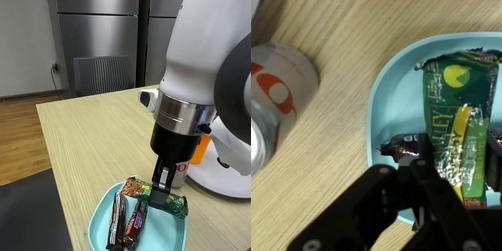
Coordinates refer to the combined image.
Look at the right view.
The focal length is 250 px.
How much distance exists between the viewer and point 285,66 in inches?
6.72

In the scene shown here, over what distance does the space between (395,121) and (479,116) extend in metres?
0.100

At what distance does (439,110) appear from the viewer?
14.4 cm

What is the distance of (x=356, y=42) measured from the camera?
20.4 cm

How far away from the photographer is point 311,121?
238 mm

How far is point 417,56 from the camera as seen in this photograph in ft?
0.645

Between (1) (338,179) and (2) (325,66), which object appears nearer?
(2) (325,66)

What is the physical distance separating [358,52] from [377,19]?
29 mm

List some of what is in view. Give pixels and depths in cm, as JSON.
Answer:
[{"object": "green bar", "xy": [456, 118], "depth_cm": 14.3}, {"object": "silver can", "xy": [282, 81], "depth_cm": 15.6}]

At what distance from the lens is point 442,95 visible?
141mm

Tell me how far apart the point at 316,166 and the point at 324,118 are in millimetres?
54

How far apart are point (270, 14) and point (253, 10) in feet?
0.057

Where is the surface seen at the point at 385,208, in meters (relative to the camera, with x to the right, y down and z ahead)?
(0.004, 0.038, 0.118)

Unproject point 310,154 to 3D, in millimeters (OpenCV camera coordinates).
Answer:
(-62, 28, 254)

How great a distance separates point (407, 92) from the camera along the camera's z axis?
0.219 metres

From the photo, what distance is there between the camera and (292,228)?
11.80 inches

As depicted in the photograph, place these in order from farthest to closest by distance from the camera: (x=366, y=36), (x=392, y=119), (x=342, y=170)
(x=342, y=170) → (x=392, y=119) → (x=366, y=36)
